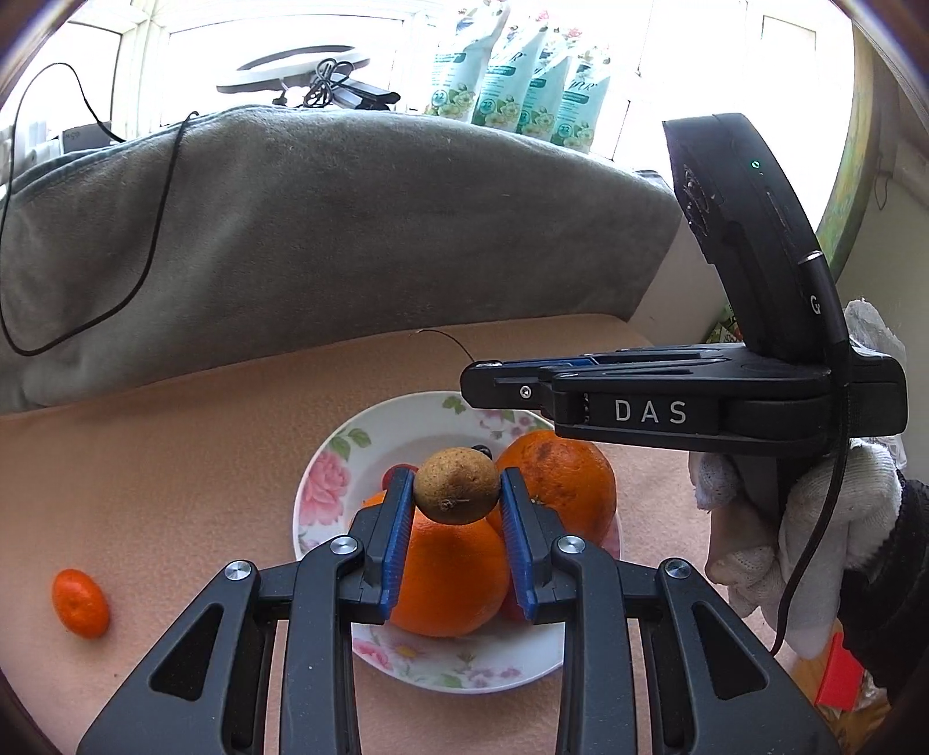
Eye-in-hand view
**Question:** Can the hand, opened 10 mm, get around the small brown fruit?
**Answer:** no

**Question:** In this picture, how far from the camera is the small brown fruit, in mm? A rough figure will do.
**Answer:** 104

**Question:** If I drew a straight line from the small brown fruit at (x=456, y=488) to the peach cloth at (x=179, y=509), how long would it be, in mm? A rough figure will do.
**Answer:** 187

